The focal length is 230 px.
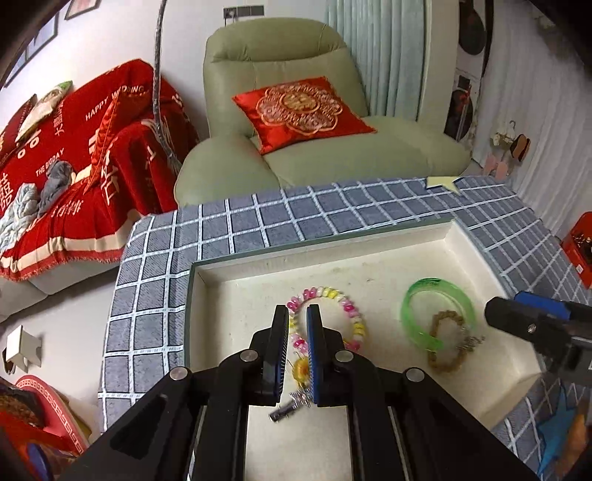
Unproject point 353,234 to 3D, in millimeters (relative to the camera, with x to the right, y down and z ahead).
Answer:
(52, -18, 215)

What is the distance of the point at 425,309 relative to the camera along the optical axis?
0.614 feet

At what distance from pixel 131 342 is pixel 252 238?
17.7 centimetres

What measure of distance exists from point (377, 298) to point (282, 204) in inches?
6.96

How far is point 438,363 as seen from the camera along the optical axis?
14.9 cm

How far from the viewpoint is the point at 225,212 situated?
0.294 metres

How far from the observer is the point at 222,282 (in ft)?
0.701

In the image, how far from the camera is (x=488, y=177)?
0.384 metres

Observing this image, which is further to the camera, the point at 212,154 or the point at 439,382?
the point at 212,154

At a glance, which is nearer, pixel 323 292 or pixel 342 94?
pixel 323 292

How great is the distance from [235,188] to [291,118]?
1.248ft

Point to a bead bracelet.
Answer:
(329, 318)

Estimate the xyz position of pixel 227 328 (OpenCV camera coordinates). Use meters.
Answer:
(-0.061, 0.065, 0.183)

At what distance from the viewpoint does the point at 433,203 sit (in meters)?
0.303

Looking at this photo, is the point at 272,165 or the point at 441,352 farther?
the point at 272,165

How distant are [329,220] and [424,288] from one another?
139 millimetres

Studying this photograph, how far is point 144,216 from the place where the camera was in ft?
2.034

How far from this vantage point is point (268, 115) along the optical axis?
2.234 ft
